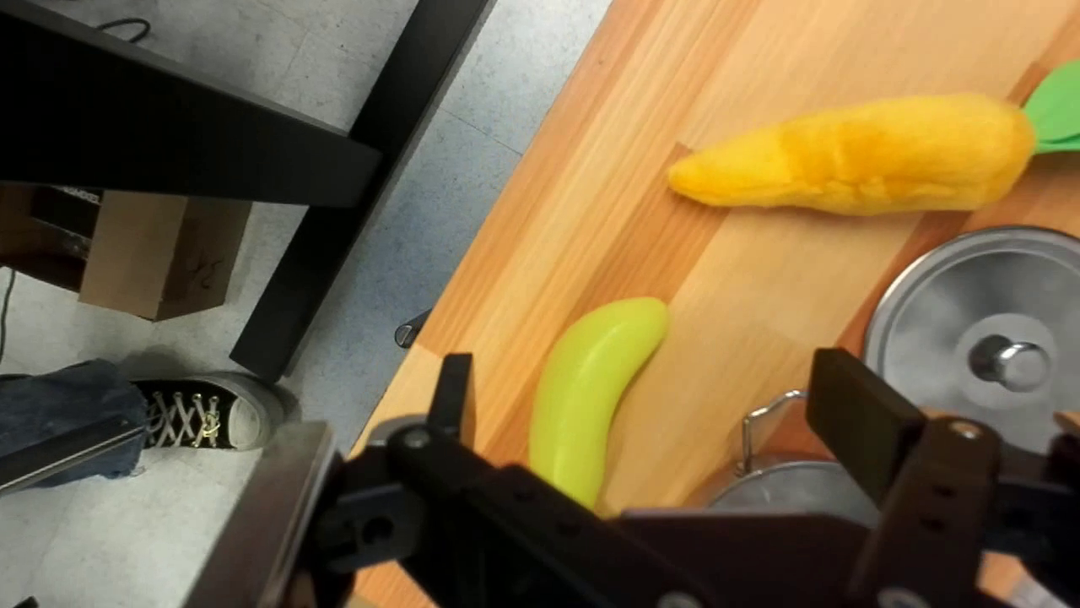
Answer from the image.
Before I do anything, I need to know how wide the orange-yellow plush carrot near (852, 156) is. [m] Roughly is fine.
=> ~0.03 m
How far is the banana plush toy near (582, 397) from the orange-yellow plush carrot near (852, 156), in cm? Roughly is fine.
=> ~12 cm
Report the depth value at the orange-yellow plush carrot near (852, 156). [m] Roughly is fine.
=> ~0.19 m
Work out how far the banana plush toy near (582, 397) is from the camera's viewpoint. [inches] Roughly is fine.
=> ~9 in
